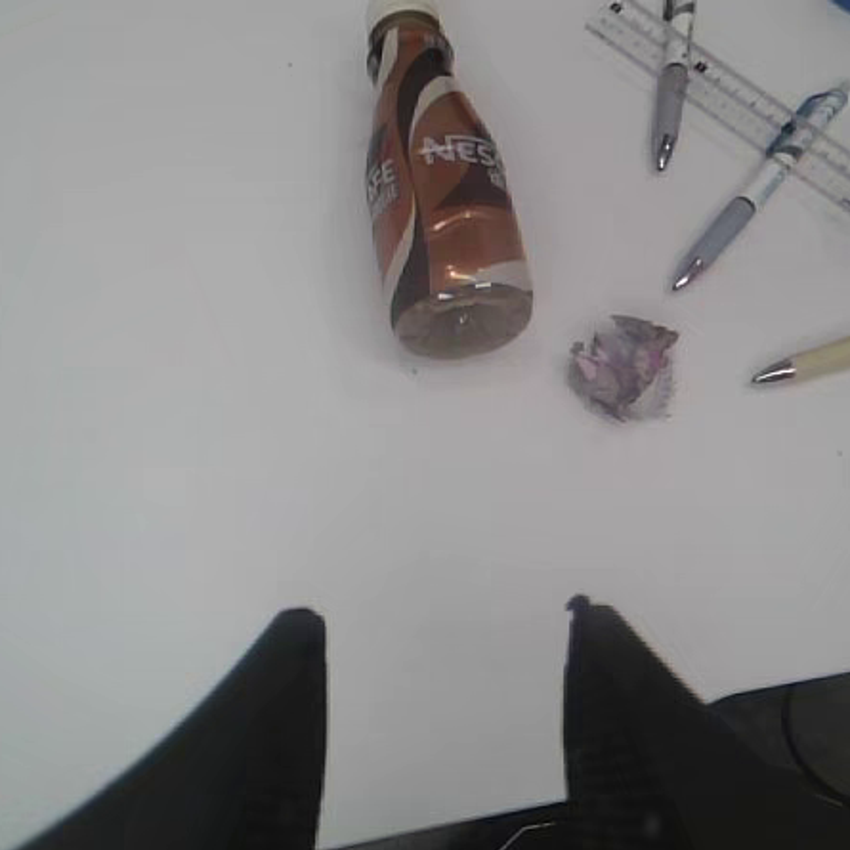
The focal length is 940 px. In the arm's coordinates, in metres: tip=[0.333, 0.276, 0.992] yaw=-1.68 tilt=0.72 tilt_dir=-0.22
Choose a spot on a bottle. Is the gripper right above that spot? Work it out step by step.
Bottle: pixel (449, 247)
Where the gripper would land: (375, 735)
Error right in the picture ≈ 0.020 m
Error up in the picture ≈ 0.168 m
Picture right, in the arm's axes = (cos(yaw), sin(yaw)) = (cos(-1.68), sin(-1.68)) = (-0.109, -0.994)
Picture up, in the arm's axes = (-sin(yaw), cos(yaw)) = (0.994, -0.109)
Move = error right × picture right + error up × picture up = 0.020 × (-0.109, -0.994) + 0.168 × (0.994, -0.109) = (0.165, -0.038) m
Target = tip + move = (0.333, 0.276) + (0.165, -0.038) = (0.498, 0.238) m
Distance to move = √(0.165² + (-0.038)²) = 0.169 m
Lined up (within 0.02 m)? 0.169 ≥ 0.02, so no
